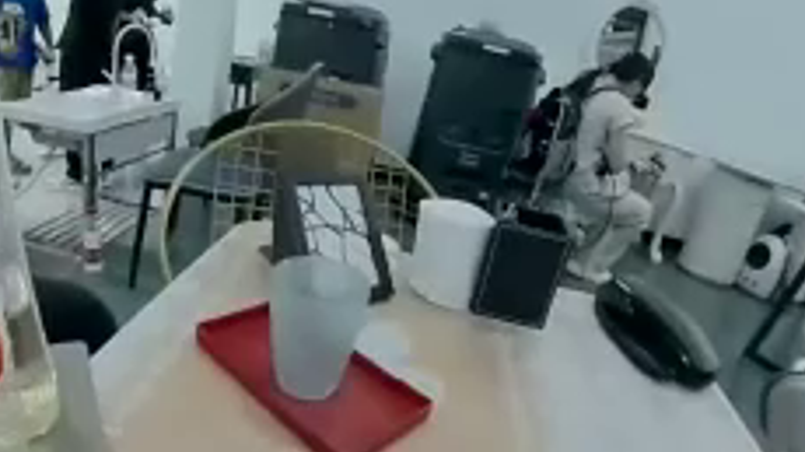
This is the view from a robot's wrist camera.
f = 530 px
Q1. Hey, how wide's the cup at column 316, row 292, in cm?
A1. 7 cm.

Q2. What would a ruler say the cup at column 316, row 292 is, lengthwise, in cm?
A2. 11 cm.

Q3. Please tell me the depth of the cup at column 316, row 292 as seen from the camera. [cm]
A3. 41 cm.

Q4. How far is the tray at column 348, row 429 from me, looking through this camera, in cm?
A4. 39 cm.

